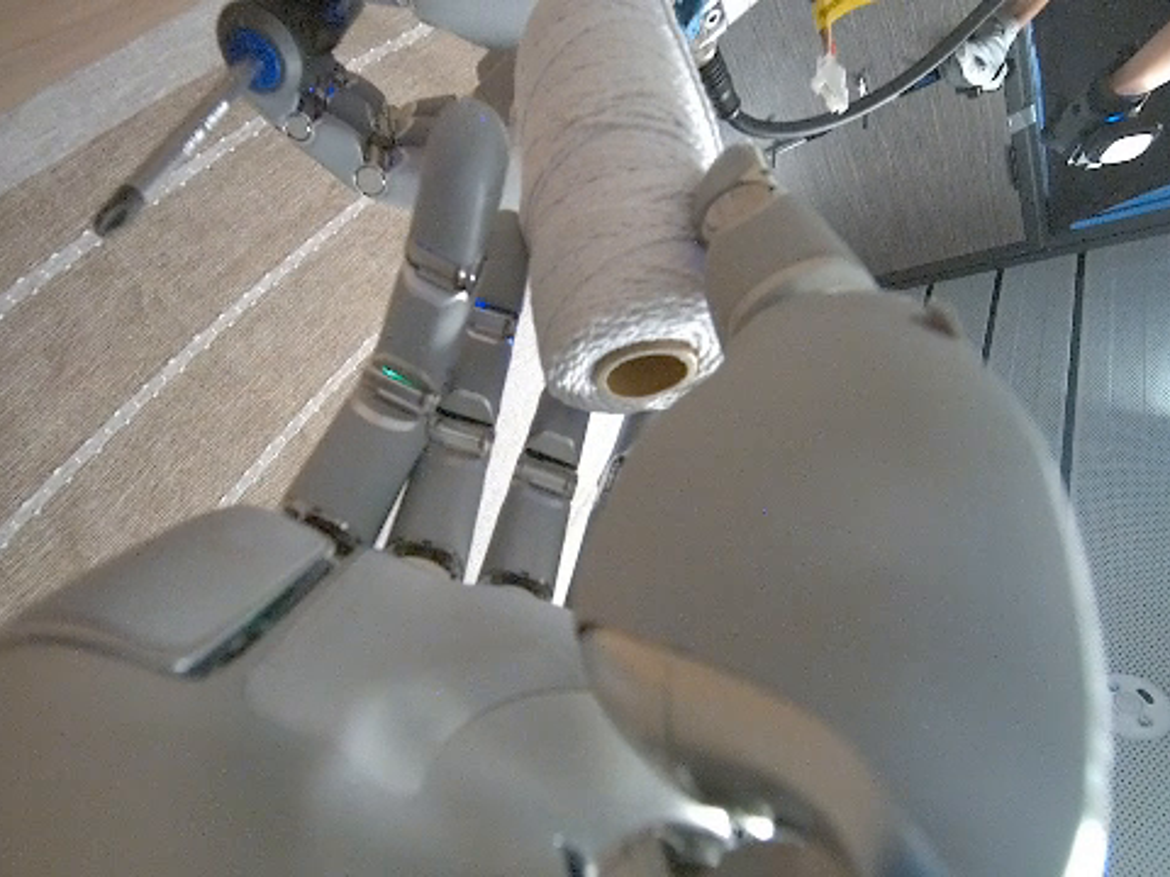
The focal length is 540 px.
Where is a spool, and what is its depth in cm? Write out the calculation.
Location: (617, 198)
Edges: (520, 205), (700, 205)
Size in the image = 700 - 520 = 180 px
Actual size: about 4.1 cm
Distance from the camera = focal length * actual size / size in the image = 540 * 4.1 / 180 = 12.3 cm
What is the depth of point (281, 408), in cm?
54.3
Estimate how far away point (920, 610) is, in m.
0.052
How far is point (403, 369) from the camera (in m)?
0.108
